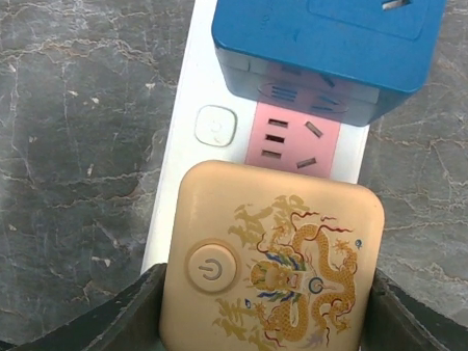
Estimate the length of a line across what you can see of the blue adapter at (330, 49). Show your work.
Physical size ≈ 5.7 cm
Edge pixels: (216, 49), (434, 49)
Size in pixels = 434 - 216 = 218 px
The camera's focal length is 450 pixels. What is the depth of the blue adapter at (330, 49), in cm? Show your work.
Distance = focal length × physical size / size in pixels = 450 × 5.7 / 218 = 11.8 cm
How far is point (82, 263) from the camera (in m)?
0.210
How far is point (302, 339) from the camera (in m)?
0.120
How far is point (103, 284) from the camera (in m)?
0.211
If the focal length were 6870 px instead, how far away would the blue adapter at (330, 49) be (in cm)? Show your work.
Distance = focal length × physical size / size in pixels = 6870 × 5.7 / 218 = 179.6 cm
